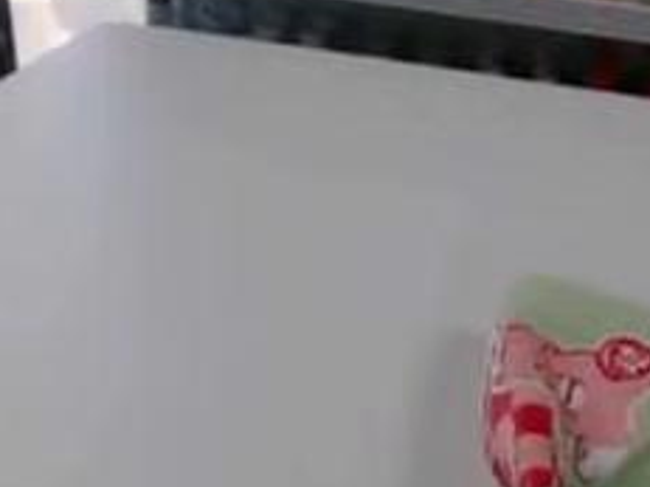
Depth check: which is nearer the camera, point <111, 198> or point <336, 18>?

point <111, 198>

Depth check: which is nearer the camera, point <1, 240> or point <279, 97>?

point <1, 240>

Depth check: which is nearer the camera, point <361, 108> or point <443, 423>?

point <443, 423>

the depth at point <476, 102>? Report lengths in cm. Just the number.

48.6

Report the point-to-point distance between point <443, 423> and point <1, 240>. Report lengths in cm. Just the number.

18.0

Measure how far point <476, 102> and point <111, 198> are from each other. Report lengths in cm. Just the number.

19.9

